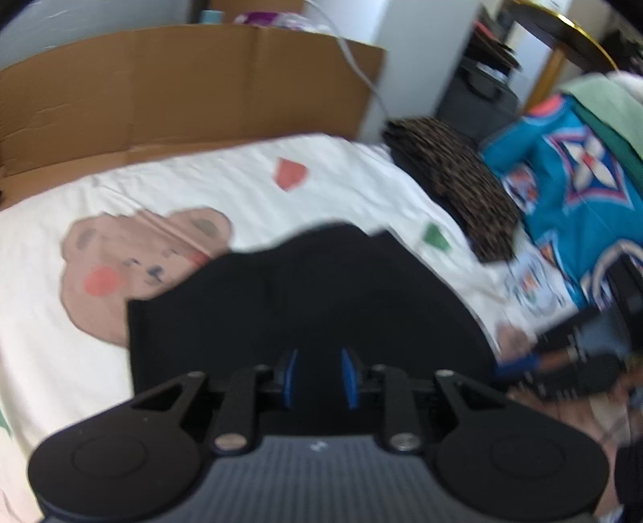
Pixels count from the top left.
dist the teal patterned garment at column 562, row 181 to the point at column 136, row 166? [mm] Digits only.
722

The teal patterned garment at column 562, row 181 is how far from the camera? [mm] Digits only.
397

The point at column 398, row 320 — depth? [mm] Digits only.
245

